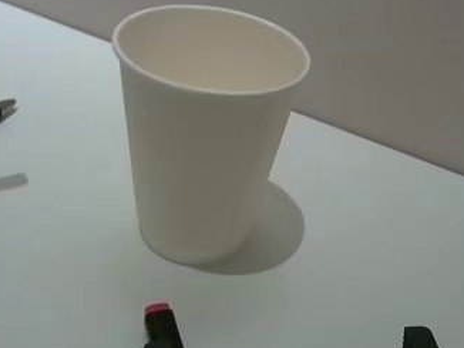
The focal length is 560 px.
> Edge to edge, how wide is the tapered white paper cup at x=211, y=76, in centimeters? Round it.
8 cm
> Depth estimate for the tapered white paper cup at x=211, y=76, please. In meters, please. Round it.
0.31 m
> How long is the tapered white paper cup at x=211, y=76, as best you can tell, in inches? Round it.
5 in
